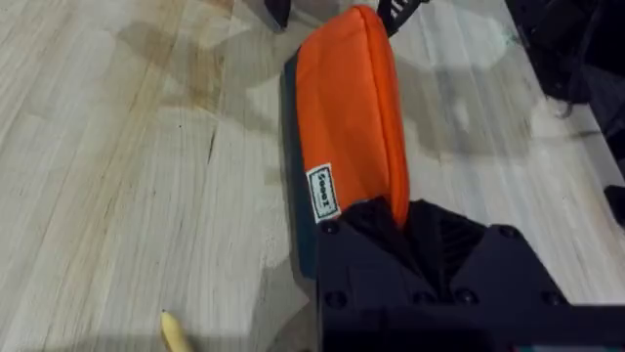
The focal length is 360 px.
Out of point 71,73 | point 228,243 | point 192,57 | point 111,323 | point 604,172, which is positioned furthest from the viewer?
point 604,172

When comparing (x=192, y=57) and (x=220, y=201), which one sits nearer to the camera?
(x=220, y=201)

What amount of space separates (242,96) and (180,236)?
137 mm

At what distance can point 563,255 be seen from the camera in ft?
1.071

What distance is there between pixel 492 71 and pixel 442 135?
5.65 inches

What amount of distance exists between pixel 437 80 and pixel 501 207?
156 millimetres

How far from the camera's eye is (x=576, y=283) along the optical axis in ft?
1.035

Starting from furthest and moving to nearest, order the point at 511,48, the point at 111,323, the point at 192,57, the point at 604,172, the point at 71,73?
the point at 511,48 → the point at 604,172 → the point at 192,57 → the point at 71,73 → the point at 111,323

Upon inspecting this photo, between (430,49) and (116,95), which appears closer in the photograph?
(116,95)

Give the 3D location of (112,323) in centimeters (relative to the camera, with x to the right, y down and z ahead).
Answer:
(-11.7, 8.5, 21.2)

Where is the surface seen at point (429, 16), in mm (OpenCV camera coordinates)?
(153, -209, 455)

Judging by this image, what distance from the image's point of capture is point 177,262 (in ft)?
0.778

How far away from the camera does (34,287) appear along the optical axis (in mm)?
210

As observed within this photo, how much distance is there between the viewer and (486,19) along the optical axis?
1.600ft

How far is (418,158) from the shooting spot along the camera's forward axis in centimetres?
33.6

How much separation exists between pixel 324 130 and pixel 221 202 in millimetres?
95

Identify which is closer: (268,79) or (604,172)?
(268,79)

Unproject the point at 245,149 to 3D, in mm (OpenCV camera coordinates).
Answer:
(-53, -25, 292)

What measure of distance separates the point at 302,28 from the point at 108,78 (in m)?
0.196

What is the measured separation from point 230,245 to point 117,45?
205 mm

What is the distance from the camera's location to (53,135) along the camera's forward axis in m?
0.256

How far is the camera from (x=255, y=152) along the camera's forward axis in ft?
0.961

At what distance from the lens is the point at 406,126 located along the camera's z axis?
1.154 feet
